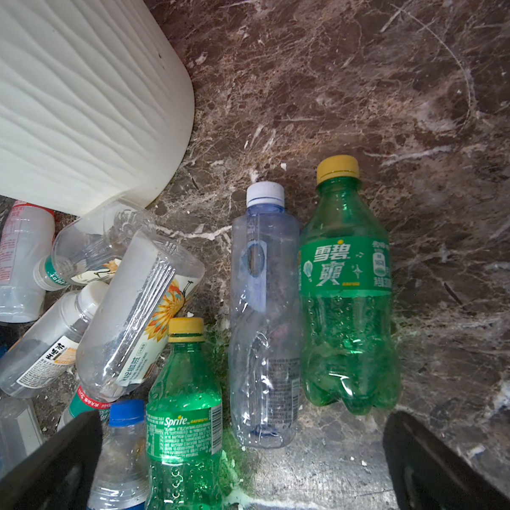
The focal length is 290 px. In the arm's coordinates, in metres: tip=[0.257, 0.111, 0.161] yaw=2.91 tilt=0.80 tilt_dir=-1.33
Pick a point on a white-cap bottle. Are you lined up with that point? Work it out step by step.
White-cap bottle: at (38, 358)
Where the gripper would land, going straight down: (308, 382)
Error right in the picture ≈ -0.272 m
Error up in the picture ≈ 0.005 m
Picture right, in the arm's axes = (cos(yaw), sin(yaw)) = (cos(2.91), sin(2.91)) = (-0.973, 0.230)
Picture up, in the arm's axes = (-sin(yaw), cos(yaw)) = (-0.230, -0.973)
Move = error right × picture right + error up × picture up = -0.272 × (-0.973, 0.230) + 0.005 × (-0.230, -0.973) = (0.264, -0.067) m
New position = tip + move = (0.257, 0.111) + (0.264, -0.067) = (0.521, 0.044) m
Distance to move = √(0.264² + (-0.067)²) = 0.272 m
Lined up (within 0.02 m)? 0.272 ≥ 0.02, so no
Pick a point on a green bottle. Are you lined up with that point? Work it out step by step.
Green bottle: at (350, 367)
Where the gripper would land, going straight down: (308, 382)
Error right in the picture ≈ 0.027 m
Error up in the picture ≈ 0.011 m
Picture right, in the arm's axes = (cos(yaw), sin(yaw)) = (cos(2.91), sin(2.91)) = (-0.973, 0.230)
Picture up, in the arm's axes = (-sin(yaw), cos(yaw)) = (-0.230, -0.973)
Move = error right × picture right + error up × picture up = 0.027 × (-0.973, 0.230) + 0.011 × (-0.230, -0.973) = (-0.029, -0.004) m
New position = tip + move = (0.257, 0.111) + (-0.029, -0.004) = (0.228, 0.107) m
Distance to move = √((-0.029)² + (-0.004)²) = 0.029 m
Lined up (within 0.02 m)? 0.029 ≥ 0.02, so no
